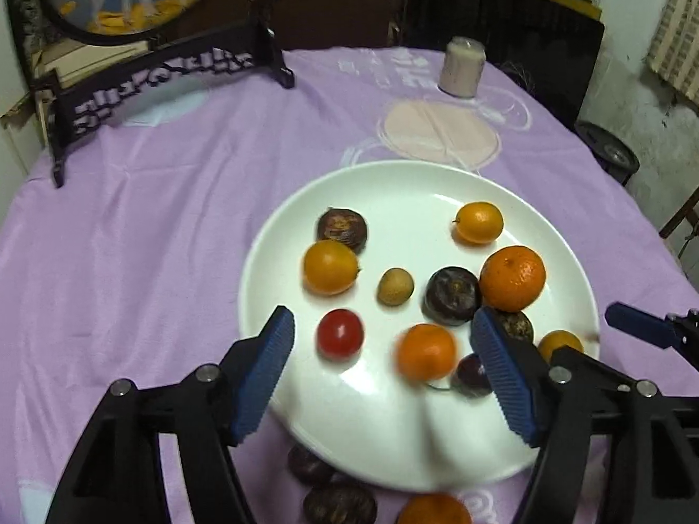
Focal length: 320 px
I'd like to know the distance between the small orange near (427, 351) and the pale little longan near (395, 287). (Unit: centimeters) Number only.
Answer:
5.2
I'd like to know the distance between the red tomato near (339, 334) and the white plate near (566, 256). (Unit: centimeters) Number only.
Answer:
19.3
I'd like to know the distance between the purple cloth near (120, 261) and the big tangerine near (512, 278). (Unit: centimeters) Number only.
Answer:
30.3
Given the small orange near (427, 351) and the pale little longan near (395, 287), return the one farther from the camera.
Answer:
pale little longan
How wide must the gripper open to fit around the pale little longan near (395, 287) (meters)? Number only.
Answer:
0.024
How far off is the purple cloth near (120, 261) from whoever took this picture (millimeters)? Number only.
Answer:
205
